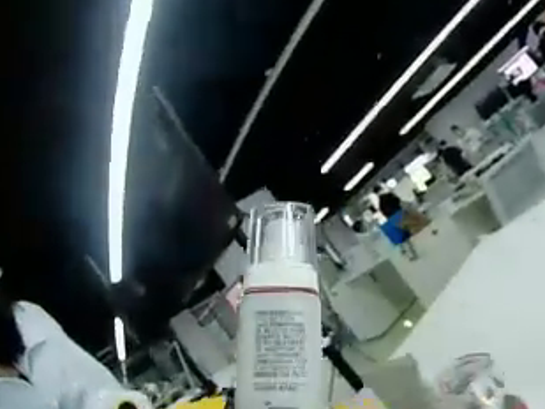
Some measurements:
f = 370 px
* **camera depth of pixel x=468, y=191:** 2.63 m
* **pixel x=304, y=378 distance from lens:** 0.10 m
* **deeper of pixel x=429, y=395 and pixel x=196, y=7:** pixel x=196, y=7
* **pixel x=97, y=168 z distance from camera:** 2.93 m
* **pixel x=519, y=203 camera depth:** 1.61 m
